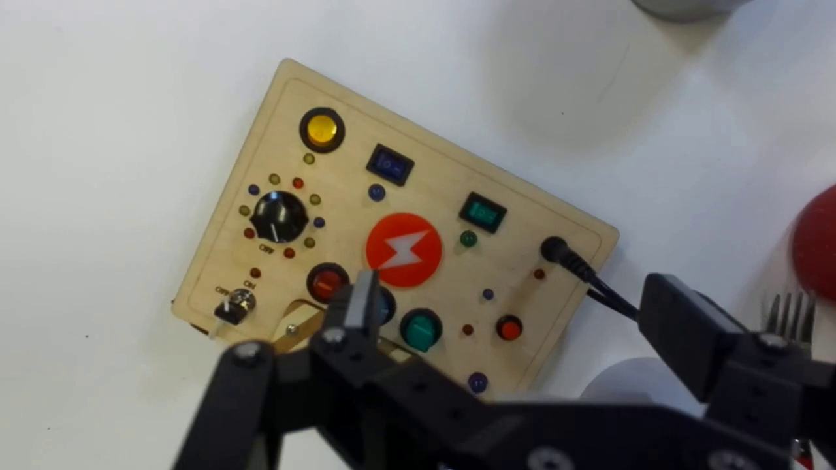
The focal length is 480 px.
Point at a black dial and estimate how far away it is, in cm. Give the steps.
Pixel: (279, 217)
Edge pixels: (255, 205), (303, 229)
Size in the image = √((303 − 255)² + (229 − 205)²) = 54 px
Real size ≈ 2.6 cm
Distance from the camera = focal length × real size / size in the image = 480 × 2.6 / 54 = 23.1 cm
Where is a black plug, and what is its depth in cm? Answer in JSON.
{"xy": [555, 250], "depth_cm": 24.0}
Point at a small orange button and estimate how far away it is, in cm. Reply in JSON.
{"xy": [510, 329], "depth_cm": 25.0}
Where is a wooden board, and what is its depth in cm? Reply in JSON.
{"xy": [431, 176], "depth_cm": 24.4}
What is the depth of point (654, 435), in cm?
8.8
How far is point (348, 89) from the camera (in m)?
0.238
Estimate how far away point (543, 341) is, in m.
0.255
